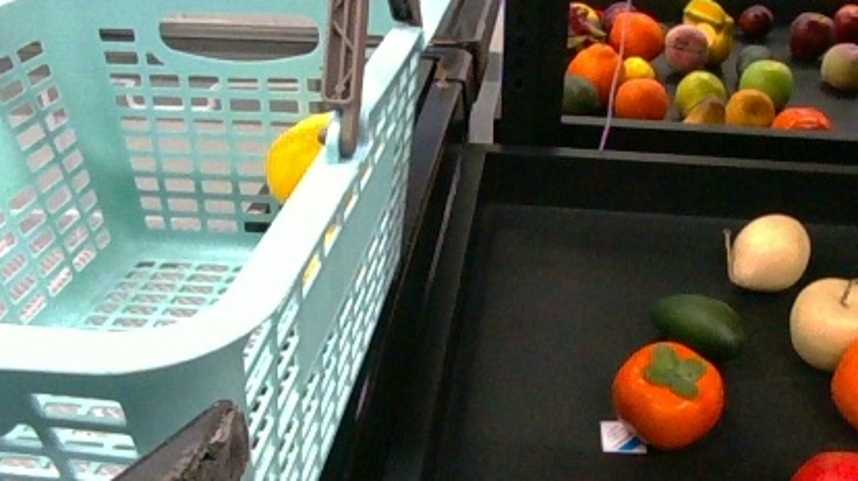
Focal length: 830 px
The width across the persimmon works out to 0.08 metres.
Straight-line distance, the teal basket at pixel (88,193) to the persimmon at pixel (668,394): 0.44 metres.
